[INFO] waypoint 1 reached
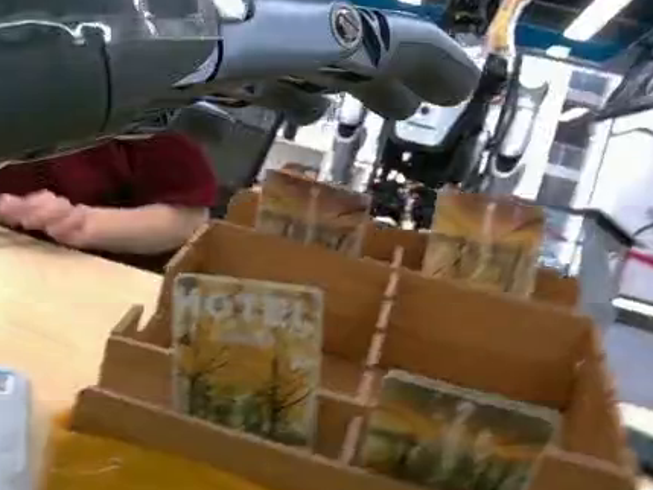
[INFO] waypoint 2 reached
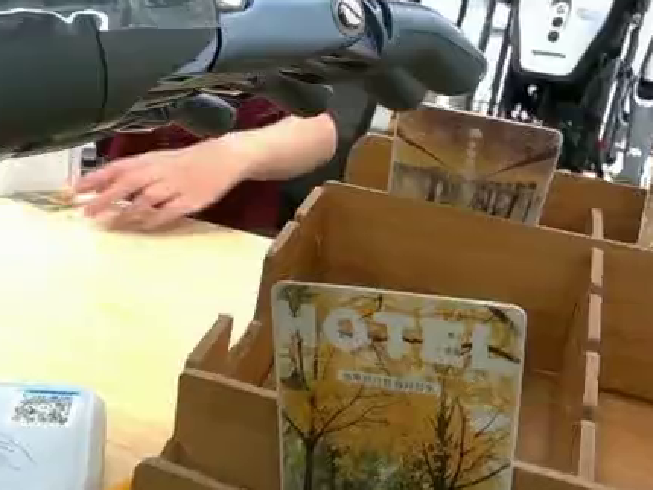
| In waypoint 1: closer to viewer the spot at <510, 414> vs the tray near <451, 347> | the spot at <510, 414> |
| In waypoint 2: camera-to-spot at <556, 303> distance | 0.222 meters |
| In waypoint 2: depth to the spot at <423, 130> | 0.220 meters |
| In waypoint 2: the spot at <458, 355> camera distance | 0.133 meters |
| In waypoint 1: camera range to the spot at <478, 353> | 0.318 meters |
